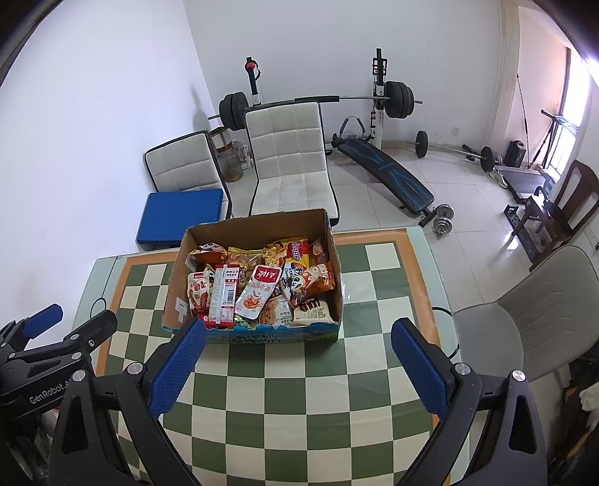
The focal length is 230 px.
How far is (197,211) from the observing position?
3.220ft

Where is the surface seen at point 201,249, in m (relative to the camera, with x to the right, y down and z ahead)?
(-0.216, -0.010, 0.483)

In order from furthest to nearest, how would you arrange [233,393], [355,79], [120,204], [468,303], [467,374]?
[355,79], [468,303], [120,204], [233,393], [467,374]

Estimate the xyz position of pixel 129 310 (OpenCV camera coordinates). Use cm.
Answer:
(-46.3, 15.7, 49.6)

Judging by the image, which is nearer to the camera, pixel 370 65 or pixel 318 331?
pixel 318 331

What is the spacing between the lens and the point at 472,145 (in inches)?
72.76

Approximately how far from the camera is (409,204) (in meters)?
1.403

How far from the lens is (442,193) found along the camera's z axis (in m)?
1.580

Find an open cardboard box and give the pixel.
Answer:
(328,242)

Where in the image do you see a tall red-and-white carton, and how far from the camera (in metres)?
(222, 295), 0.432 metres

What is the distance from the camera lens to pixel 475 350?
544mm

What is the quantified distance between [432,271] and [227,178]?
1.888 metres

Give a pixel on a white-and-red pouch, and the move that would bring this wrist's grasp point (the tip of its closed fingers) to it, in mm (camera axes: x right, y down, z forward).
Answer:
(258,292), offset (-80, 39, 315)

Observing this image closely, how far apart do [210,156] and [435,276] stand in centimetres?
101.9

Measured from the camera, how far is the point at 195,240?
512 millimetres

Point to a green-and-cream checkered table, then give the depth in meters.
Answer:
[299,374], 0.381 meters

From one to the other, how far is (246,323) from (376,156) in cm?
165.0

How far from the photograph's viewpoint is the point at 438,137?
6.074 feet

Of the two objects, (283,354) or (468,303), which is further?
(468,303)

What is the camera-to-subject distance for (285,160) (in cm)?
114.4

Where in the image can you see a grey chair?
(539, 299)

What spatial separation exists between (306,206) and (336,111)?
1237mm
